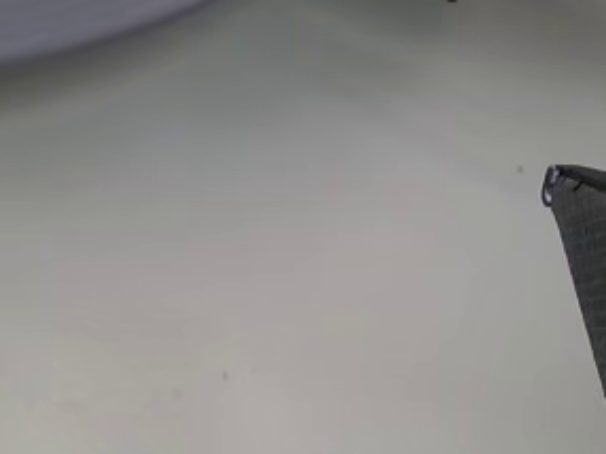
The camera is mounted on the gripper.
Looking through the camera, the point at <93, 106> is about 24.1 centimetres away.
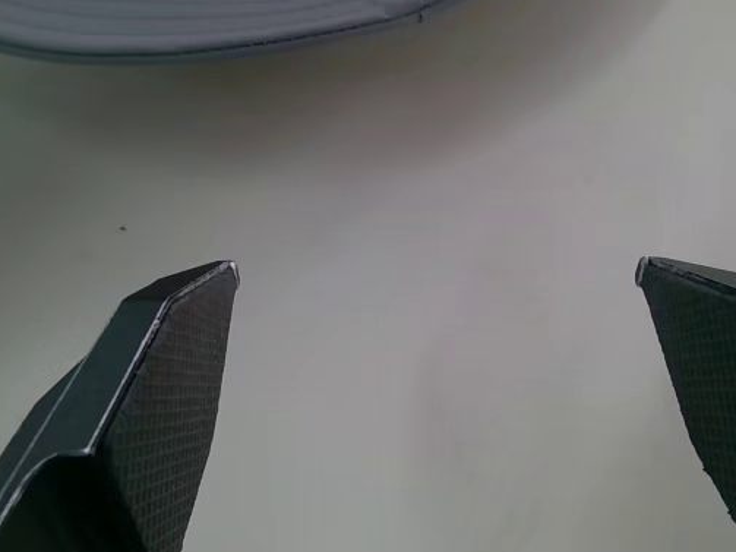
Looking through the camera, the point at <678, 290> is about 8.9 centimetres away.
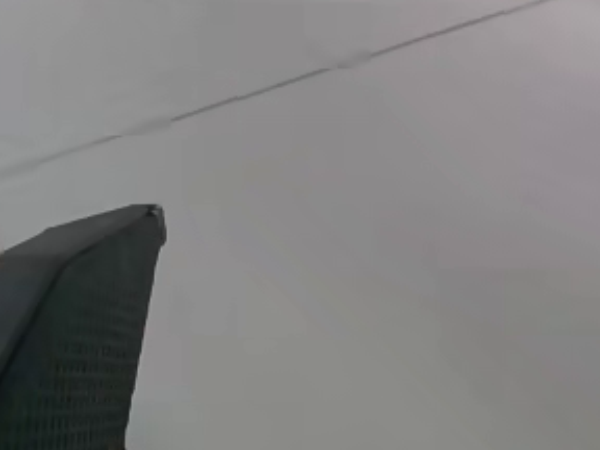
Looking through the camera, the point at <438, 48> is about 42.6 centimetres away.
